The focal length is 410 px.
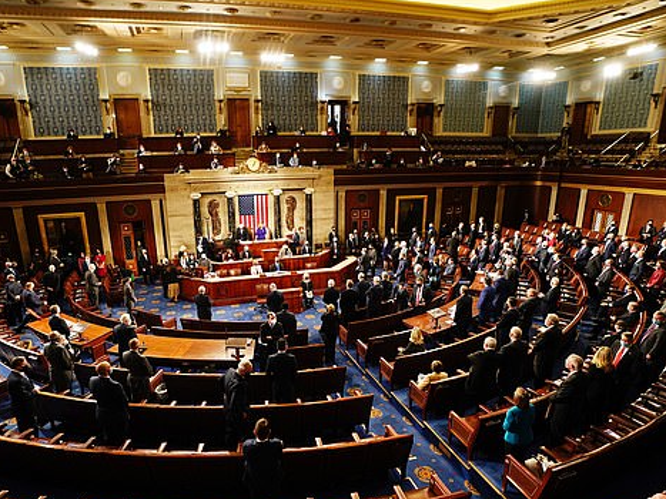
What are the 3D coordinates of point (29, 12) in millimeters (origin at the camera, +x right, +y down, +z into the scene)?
(-9133, -7105, 11881)

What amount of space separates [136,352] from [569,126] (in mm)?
24172

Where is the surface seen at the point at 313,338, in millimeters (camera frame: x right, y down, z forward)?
(-519, 2204, 9911)

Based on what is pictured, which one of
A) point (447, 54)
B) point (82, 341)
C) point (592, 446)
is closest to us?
point (592, 446)

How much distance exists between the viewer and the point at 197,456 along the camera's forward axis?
4.24m

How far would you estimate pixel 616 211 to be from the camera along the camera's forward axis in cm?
1700

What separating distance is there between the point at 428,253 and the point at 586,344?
22.0 feet

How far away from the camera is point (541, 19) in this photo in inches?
599

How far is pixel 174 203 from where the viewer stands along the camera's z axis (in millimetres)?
15472

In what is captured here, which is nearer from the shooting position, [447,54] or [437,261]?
[437,261]

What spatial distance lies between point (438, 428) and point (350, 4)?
12.7m

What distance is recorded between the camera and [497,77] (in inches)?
946

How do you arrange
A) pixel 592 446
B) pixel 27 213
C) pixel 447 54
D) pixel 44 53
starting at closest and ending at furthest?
pixel 592 446
pixel 27 213
pixel 44 53
pixel 447 54

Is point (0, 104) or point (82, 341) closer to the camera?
point (82, 341)

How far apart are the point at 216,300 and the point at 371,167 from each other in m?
9.76

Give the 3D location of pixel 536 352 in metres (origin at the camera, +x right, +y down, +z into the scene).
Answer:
(3.16, 1.64, 6.60)

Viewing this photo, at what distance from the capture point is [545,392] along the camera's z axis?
20.6 feet

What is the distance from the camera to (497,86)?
24187 mm

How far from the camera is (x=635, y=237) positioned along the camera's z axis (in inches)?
639

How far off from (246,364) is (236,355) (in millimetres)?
1976

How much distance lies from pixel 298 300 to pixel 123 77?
44.7 feet

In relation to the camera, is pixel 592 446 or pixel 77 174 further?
pixel 77 174

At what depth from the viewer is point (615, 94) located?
20.8 meters
